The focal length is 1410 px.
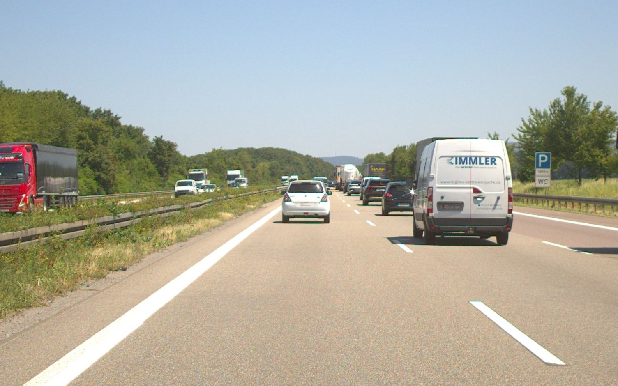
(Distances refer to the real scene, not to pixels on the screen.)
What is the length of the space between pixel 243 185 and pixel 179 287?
53.1 m

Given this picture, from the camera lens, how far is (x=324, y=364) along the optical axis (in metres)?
11.6

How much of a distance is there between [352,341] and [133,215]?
18122mm

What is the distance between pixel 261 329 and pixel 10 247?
6.88 meters

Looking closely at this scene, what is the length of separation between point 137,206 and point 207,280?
1306 centimetres

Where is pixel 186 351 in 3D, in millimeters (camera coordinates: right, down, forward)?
(-1080, 1392, 12443)

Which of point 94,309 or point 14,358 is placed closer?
point 14,358

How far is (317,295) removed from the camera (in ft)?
60.7

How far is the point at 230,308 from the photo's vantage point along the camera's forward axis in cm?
1677

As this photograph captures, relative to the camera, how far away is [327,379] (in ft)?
35.5

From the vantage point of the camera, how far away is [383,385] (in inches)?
412

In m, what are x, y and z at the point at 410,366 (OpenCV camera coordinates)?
(0.83, 1.42, 11.58)

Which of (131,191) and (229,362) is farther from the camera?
(131,191)

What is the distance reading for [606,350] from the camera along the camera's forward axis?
12756 mm

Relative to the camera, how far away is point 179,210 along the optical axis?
4137cm

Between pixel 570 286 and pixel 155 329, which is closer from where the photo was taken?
pixel 155 329

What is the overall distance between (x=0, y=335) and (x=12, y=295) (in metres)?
2.75

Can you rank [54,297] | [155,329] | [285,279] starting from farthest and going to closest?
[285,279] > [54,297] > [155,329]

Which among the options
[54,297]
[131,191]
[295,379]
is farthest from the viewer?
[131,191]

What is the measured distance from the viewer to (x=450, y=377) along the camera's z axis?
1115 cm

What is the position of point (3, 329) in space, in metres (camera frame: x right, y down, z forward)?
(-3.17, 1.41, 14.67)

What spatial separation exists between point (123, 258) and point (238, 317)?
961cm

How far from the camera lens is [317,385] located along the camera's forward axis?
10.4 metres
